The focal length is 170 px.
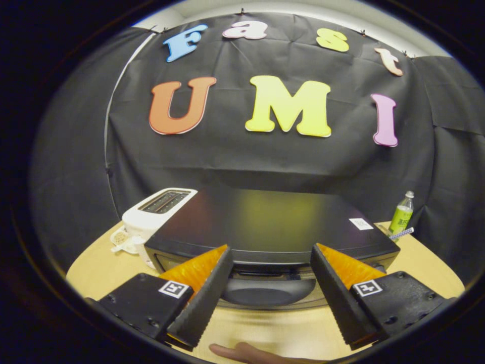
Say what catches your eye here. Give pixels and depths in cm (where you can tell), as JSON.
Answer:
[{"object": "white toaster", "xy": [154, 214], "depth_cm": 29.3}, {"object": "green bottle", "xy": [401, 213], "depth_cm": 29.7}, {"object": "wooden table", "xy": [268, 328]}, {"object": "glossy boxy toaster oven", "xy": [268, 228], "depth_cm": 20.7}]

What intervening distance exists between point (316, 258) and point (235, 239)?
0.097m

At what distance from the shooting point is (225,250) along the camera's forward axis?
137 millimetres

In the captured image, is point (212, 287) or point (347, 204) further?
point (347, 204)

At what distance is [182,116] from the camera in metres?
0.596

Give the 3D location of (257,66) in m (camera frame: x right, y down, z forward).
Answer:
(0.030, -0.571, 0.545)

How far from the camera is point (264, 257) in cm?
15.1

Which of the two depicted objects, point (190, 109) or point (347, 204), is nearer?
point (347, 204)

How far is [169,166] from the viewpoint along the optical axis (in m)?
0.628

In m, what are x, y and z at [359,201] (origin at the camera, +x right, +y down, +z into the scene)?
(0.485, 0.089, 0.565)

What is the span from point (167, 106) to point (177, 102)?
5.3 centimetres

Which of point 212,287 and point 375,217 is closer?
point 212,287

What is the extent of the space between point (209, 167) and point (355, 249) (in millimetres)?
555

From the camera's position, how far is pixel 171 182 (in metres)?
0.637

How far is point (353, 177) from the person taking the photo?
21.77 inches

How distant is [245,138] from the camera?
1.925 ft

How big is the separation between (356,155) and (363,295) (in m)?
0.650

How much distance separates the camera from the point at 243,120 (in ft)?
1.902
